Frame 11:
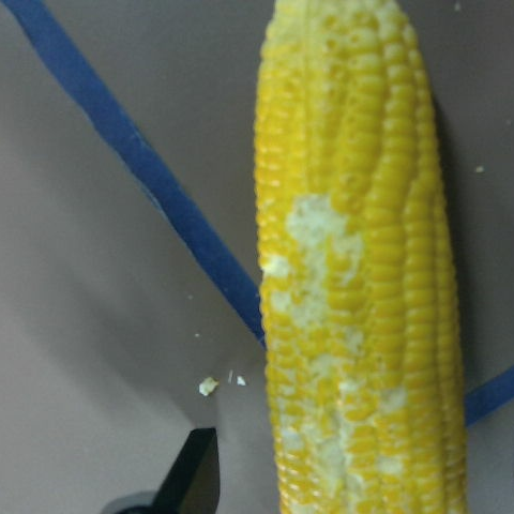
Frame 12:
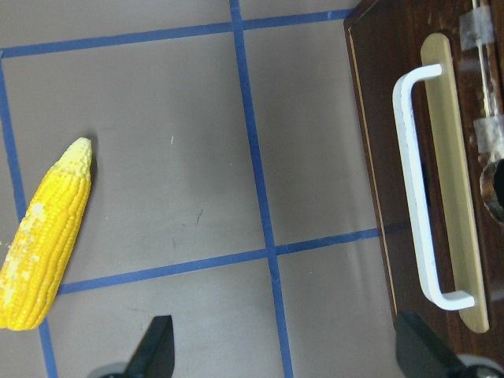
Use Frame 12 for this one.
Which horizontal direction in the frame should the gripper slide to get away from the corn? right
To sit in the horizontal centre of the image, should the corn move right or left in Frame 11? left
